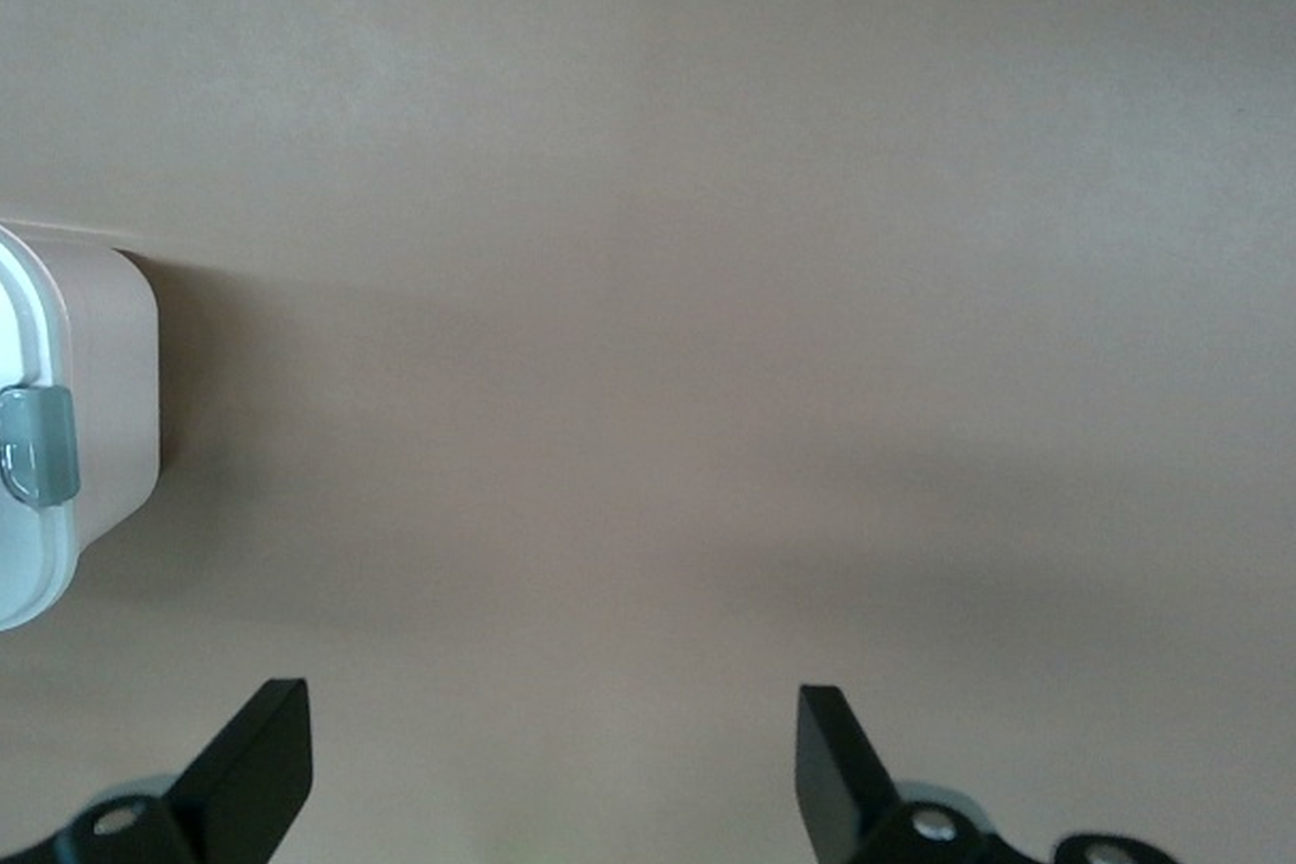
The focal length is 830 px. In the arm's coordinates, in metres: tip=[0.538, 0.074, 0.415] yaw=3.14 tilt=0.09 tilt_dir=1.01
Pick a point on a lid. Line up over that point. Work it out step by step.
Lid: pixel (1, 411)
Spot straight below the gripper: (623, 376)
Offset right in the image ≈ -0.320 m
Offset up in the image ≈ 0.009 m (as if seen from straight overhead; perspective puts the point's pixel below the landing spot)
Image right, in the arm's axes = (cos(yaw), sin(yaw)) = (cos(3.14), sin(3.14)) = (-1.000, 0.002)
Image up, in the arm's axes = (-sin(yaw), cos(yaw)) = (-0.002, -1.000)
Move = offset right × image right + offset up × image up = -0.320 × (-1.000, 0.002) + 0.009 × (-0.002, -1.000) = (0.320, -0.010) m
Target = tip + move = (0.538, 0.074) + (0.320, -0.010) = (0.858, 0.064) m
Distance to move = √(0.320² + (-0.010)²) = 0.320 m
Already lined up (within 0.02 m)? 0.320 ≥ 0.02, so no
